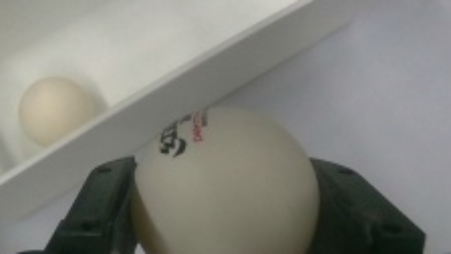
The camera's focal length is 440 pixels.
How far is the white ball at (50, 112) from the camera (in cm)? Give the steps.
True span ≈ 3.7 cm
Edges: (28, 135), (78, 85)
Span in pixels = sqrt((78 - 28)^2 + (135 - 85)^2) = 71 px
Depth = focal length * true span / span in pixels = 440 * 3.7 / 71 = 22.9 cm
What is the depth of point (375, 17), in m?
0.282
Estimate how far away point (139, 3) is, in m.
0.275
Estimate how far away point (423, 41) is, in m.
0.280
